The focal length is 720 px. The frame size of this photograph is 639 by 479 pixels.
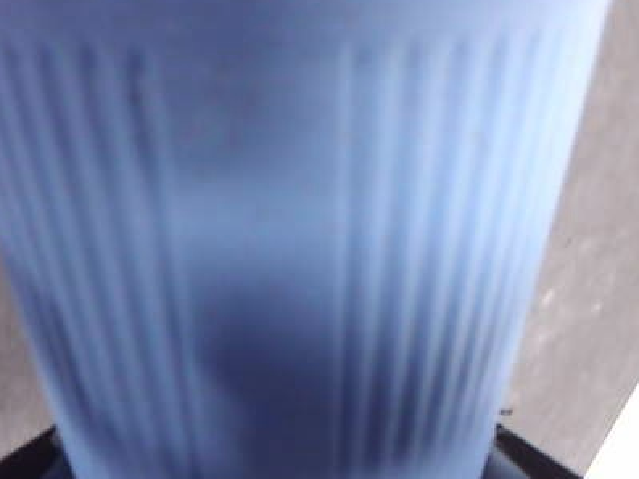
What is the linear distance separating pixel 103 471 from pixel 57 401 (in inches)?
0.40

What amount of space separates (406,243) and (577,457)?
0.686 metres

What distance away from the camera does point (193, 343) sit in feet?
0.225

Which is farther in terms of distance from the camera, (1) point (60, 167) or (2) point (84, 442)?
(2) point (84, 442)

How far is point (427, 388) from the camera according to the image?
0.078m

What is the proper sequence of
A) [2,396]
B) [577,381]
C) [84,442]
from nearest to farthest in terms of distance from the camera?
[84,442], [2,396], [577,381]

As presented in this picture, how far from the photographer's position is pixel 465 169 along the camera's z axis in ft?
0.216

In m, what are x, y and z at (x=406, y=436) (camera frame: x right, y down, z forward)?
(0.010, 0.022, 0.080)

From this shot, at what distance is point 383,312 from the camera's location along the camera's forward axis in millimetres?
70

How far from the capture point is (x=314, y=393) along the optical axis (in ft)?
0.237

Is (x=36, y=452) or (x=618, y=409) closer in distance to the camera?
(x=36, y=452)

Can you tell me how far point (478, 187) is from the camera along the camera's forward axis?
0.222 ft

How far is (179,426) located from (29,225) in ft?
0.083

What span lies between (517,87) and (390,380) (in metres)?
0.031

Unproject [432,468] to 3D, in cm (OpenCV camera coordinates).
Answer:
(1.4, 2.8, 8.7)

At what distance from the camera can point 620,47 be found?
0.368m

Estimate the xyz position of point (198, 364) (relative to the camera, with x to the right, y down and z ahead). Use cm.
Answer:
(-1.2, 1.2, 7.0)

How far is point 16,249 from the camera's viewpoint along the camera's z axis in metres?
0.073

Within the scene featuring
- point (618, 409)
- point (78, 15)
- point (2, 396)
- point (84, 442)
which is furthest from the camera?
point (618, 409)

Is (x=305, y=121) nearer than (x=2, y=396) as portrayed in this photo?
Yes

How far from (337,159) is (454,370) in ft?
0.102

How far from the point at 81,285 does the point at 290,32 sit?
0.105 feet

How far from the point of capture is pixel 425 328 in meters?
0.073
